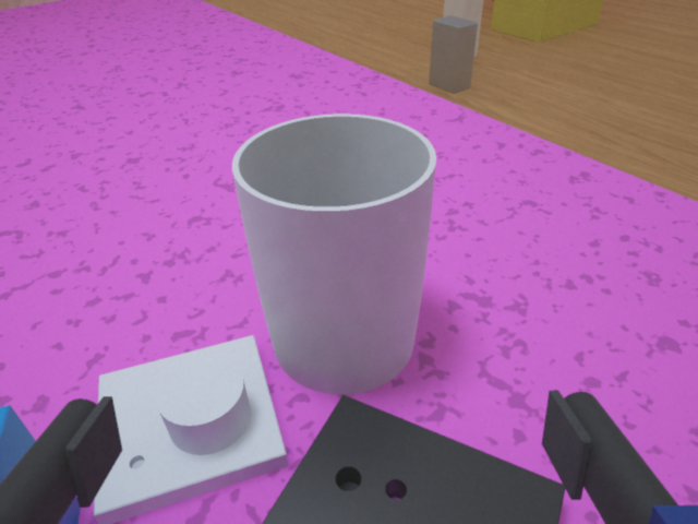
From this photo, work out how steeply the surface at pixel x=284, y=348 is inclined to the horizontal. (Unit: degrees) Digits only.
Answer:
86
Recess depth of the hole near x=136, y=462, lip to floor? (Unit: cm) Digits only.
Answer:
0.3
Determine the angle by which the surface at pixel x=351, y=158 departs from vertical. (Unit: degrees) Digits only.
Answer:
1
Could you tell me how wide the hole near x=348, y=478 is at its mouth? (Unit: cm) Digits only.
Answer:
0.9
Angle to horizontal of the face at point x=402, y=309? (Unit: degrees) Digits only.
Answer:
88
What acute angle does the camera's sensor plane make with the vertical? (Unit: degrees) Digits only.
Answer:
39
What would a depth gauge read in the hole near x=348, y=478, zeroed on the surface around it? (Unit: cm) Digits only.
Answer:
1.1
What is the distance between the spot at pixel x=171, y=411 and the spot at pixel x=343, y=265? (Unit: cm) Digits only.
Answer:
8.2
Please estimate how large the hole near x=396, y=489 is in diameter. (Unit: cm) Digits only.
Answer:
0.7
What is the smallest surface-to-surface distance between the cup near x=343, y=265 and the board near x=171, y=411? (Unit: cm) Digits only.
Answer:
0.7
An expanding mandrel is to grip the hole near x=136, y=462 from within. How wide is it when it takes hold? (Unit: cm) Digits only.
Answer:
0.6
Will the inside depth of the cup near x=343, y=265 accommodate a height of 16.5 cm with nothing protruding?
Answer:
no
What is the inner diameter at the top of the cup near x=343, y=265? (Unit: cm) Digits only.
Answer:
6.9
